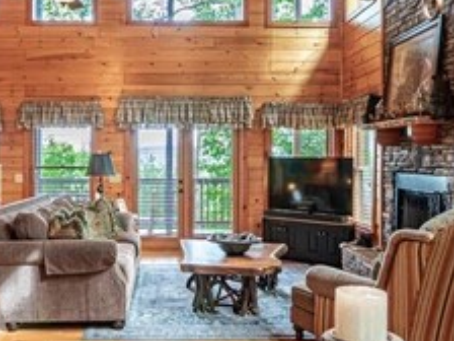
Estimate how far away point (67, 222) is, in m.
4.828
